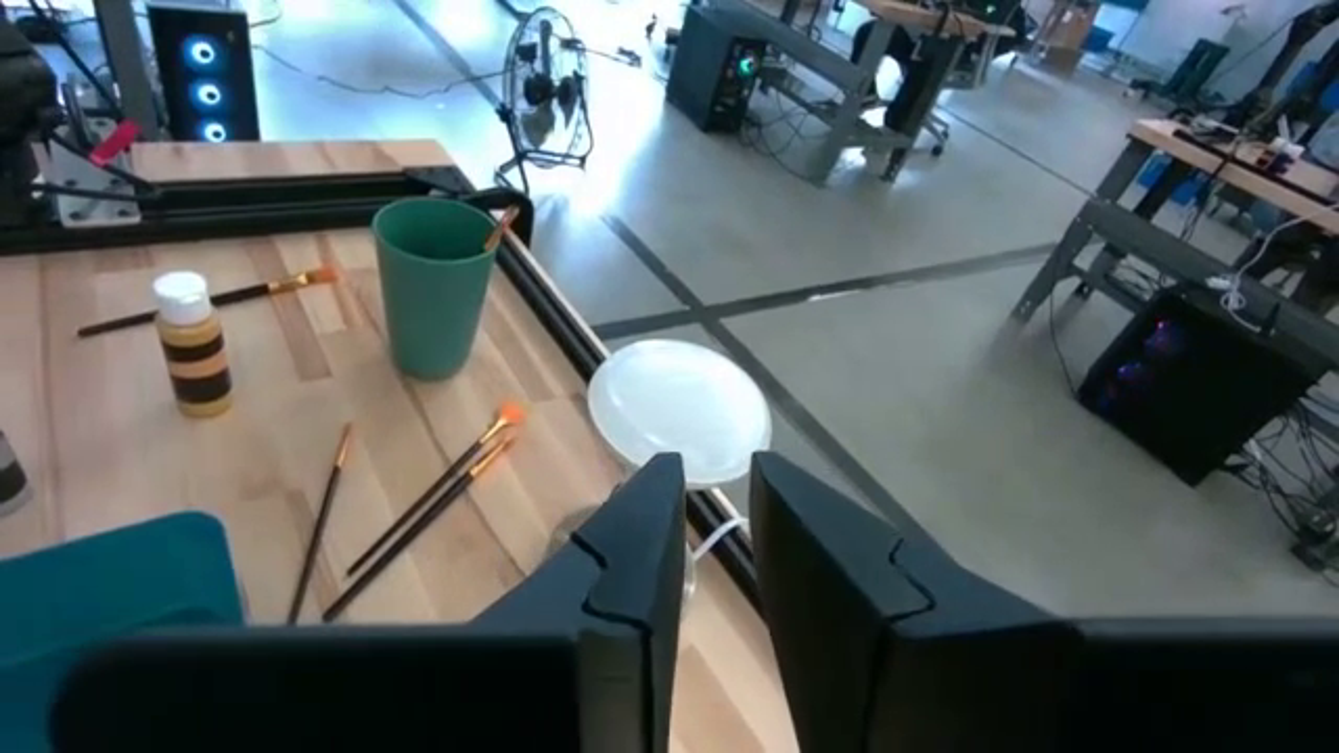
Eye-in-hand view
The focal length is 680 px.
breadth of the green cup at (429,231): 7.2 centimeters
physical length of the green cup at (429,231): 13.7 centimeters
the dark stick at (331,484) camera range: 44.3 centimeters
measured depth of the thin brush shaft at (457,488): 46.6 centimeters
